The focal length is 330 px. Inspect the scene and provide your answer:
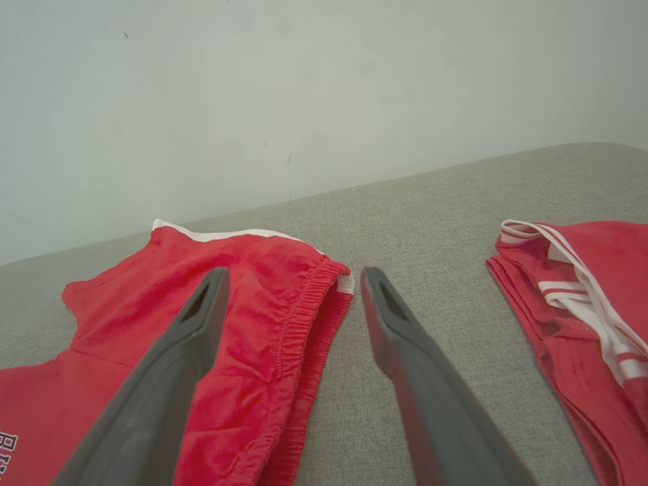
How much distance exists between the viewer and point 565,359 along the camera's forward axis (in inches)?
6.79

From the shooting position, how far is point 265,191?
0.59 metres

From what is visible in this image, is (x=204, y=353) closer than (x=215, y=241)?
Yes

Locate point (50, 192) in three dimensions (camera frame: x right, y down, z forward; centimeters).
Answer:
(-51.2, -9.6, 58.1)

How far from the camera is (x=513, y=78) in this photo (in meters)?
0.50

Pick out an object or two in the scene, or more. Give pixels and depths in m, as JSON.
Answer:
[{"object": "striped red garment", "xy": [616, 325], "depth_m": 0.169}]

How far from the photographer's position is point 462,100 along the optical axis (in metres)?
0.52

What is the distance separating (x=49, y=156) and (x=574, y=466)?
0.76 metres

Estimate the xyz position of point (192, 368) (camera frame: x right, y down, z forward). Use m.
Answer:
(-0.030, 0.029, 0.075)

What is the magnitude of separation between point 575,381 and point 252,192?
523 millimetres

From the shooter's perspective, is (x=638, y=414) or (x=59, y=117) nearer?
(x=638, y=414)

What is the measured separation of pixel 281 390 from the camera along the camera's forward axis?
6.81 inches

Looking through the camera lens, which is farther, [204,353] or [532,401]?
[532,401]

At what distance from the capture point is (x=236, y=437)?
0.540 feet

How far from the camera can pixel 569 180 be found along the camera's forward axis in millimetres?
335

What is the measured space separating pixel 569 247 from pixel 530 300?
3.9cm

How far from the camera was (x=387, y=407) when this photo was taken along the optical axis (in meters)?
0.18

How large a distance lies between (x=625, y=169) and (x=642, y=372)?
0.903 ft
